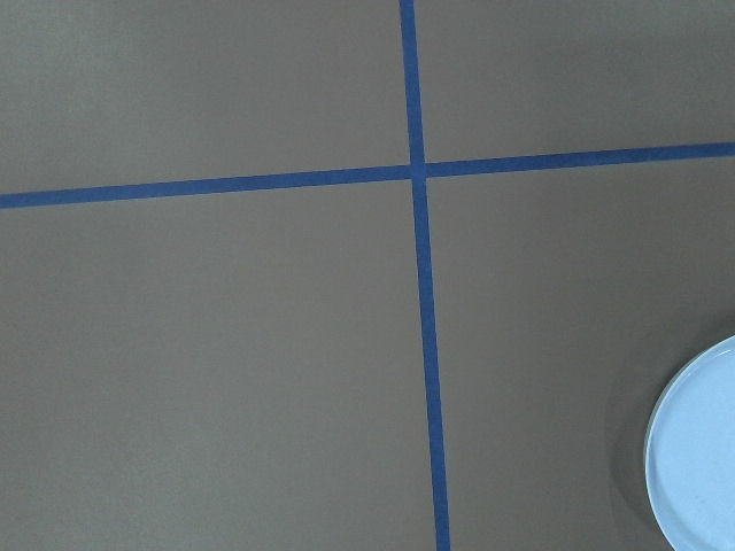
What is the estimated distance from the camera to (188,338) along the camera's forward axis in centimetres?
37.5

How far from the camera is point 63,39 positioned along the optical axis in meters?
0.370

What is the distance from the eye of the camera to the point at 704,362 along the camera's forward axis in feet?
1.180

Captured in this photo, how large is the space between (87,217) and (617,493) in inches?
16.49

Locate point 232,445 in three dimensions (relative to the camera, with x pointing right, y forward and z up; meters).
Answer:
(-0.095, 0.377, -0.119)

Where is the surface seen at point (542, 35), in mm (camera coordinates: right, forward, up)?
(120, 365, 167)

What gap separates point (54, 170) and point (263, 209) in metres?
0.150

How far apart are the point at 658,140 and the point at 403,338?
0.729ft

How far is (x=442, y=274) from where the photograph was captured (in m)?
0.371

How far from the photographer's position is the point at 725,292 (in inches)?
14.49

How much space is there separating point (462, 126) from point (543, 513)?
0.908 feet

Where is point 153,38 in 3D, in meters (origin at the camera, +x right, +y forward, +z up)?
(-0.148, 0.369, 0.166)

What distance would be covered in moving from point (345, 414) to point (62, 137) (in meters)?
0.278

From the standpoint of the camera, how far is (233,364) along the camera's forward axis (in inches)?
14.77

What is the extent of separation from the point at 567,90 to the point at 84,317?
37.2 centimetres

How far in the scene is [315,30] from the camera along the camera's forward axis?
367 mm

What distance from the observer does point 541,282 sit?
1.215 ft

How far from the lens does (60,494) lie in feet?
1.248
